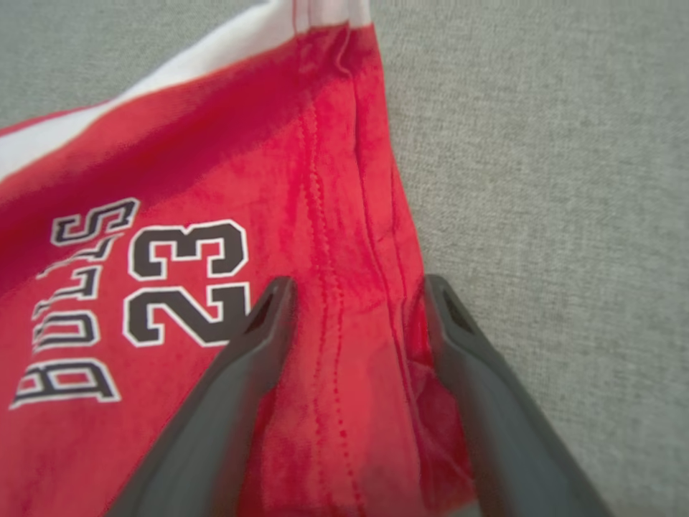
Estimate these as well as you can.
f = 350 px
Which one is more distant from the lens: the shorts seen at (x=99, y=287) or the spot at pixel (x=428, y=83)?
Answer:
The spot at pixel (x=428, y=83)
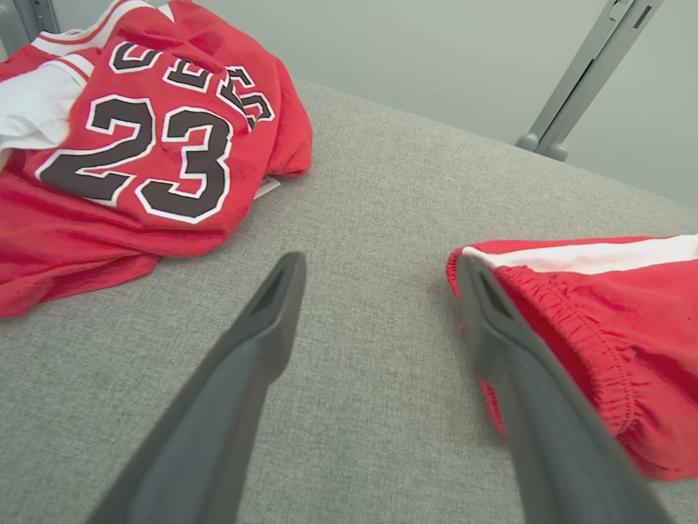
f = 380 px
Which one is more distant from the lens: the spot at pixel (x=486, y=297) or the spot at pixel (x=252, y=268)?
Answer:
The spot at pixel (x=252, y=268)
